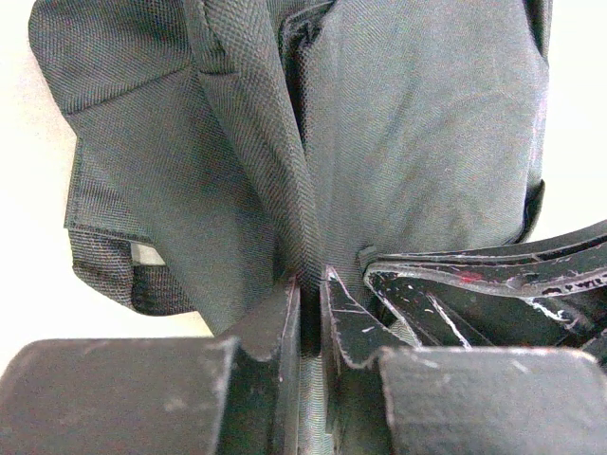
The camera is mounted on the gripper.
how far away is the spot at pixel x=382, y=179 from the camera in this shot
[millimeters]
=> 174 millimeters
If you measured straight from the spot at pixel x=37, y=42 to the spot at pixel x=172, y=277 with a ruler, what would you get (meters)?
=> 0.099 meters
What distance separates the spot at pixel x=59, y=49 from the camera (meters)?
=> 0.121 meters
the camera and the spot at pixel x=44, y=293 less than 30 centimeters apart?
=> yes
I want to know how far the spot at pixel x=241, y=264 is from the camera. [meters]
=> 0.147 meters
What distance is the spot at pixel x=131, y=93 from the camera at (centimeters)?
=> 12.6 centimeters
